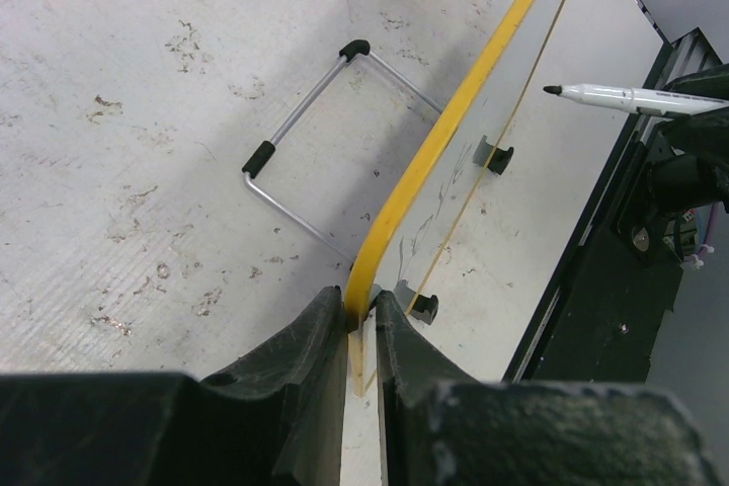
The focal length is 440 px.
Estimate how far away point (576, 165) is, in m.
0.46
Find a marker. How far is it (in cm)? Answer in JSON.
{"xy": [646, 101], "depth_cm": 18.0}
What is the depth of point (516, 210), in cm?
40.9
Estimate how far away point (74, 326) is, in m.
0.24
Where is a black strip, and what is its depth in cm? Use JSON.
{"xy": [664, 55], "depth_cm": 58.1}
